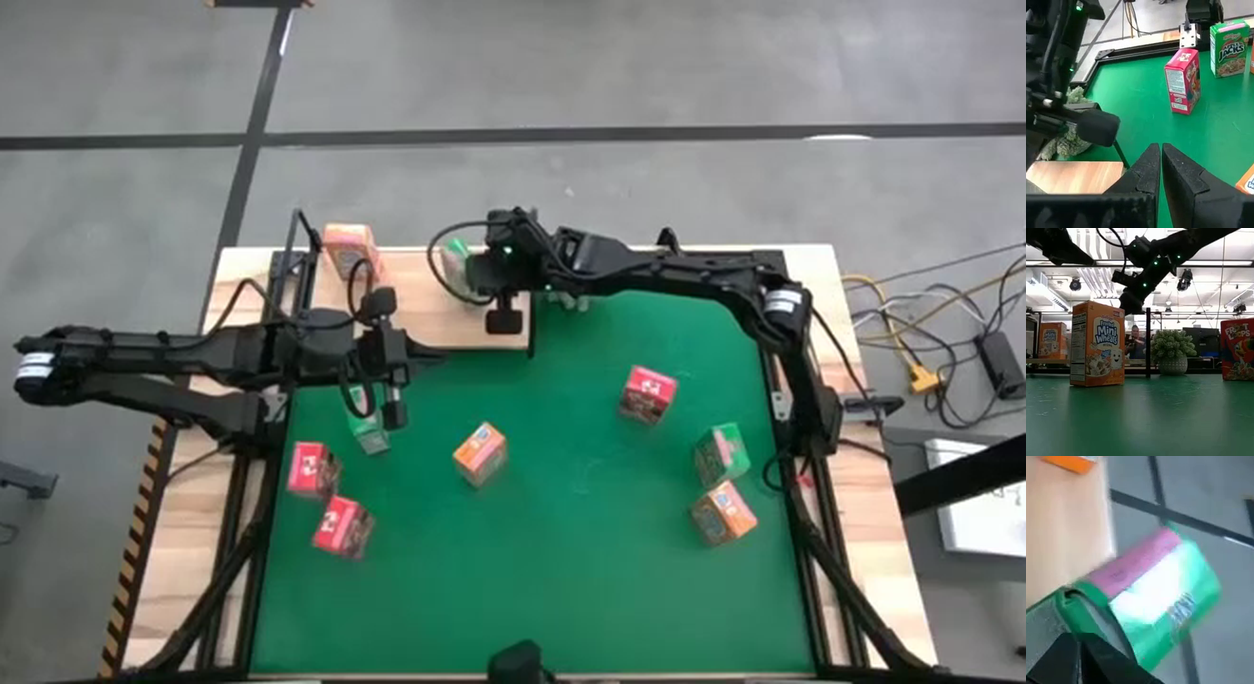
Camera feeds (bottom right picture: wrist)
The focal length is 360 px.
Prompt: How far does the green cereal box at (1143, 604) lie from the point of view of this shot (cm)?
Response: 12.2 centimeters

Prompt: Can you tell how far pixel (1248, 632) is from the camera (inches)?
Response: 75.6 inches

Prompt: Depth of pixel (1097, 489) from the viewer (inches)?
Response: 12.5 inches

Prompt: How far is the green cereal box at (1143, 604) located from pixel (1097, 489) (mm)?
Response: 215 millimeters

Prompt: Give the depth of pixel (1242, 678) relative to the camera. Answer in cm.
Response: 174.8 centimeters

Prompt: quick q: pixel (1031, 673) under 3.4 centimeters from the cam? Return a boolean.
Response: false

